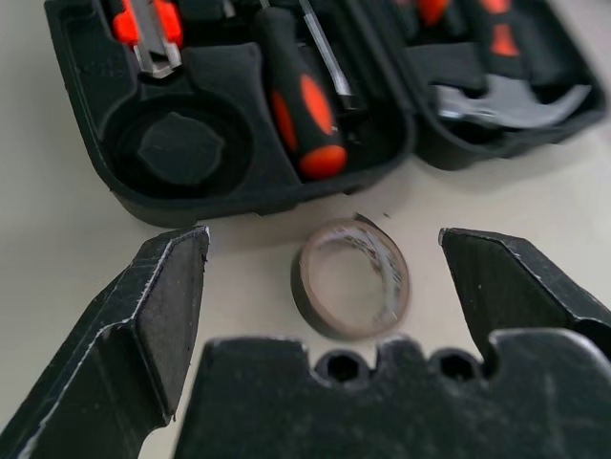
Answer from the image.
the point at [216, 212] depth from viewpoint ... 14.2 cm
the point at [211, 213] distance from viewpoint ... 14.2 cm
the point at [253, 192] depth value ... 14.8 cm
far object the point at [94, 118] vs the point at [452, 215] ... the point at [452, 215]
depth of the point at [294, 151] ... 16.7 cm
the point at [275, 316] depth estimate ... 15.9 cm
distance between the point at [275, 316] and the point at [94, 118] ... 10.7 cm
